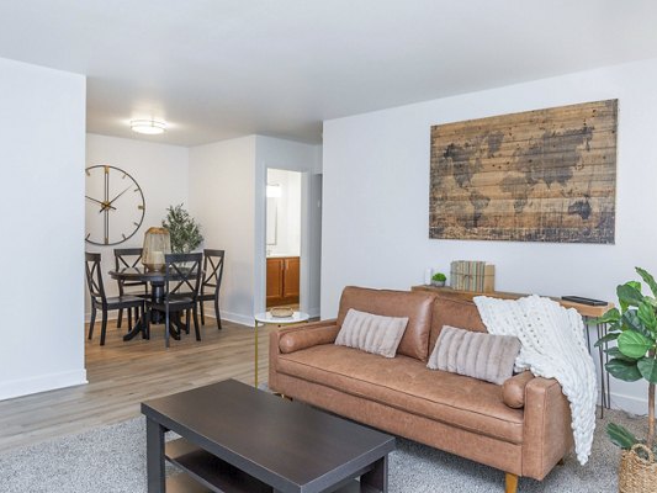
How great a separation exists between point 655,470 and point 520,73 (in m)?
2.81

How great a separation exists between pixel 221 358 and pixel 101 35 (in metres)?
2.97

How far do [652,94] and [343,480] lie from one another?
3325mm

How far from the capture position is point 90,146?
6412mm

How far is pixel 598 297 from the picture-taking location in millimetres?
3600

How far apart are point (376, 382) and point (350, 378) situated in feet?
0.59

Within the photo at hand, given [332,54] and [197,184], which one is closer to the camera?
[332,54]

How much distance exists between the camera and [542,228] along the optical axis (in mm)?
3833

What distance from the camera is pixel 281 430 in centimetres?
209

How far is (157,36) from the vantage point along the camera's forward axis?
3.16 m

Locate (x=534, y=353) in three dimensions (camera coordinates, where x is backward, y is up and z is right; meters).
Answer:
(-2.53, -0.56, 1.07)

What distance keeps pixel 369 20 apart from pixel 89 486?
2871 millimetres

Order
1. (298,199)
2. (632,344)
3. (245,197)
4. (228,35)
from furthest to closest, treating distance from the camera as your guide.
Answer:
(298,199) > (245,197) > (228,35) > (632,344)

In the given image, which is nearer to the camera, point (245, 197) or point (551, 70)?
point (551, 70)

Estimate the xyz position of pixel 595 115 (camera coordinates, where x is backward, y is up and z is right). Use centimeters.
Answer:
(-357, 97, 198)

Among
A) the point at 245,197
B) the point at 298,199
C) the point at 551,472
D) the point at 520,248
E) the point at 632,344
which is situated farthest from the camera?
the point at 298,199

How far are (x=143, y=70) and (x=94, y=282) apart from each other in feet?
9.49

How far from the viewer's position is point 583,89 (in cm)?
365

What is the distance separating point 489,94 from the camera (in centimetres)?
416

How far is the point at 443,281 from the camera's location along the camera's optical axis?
14.1ft

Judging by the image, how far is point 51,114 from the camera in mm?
3859

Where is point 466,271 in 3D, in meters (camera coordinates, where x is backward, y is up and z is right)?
(-4.09, -0.21, 1.16)
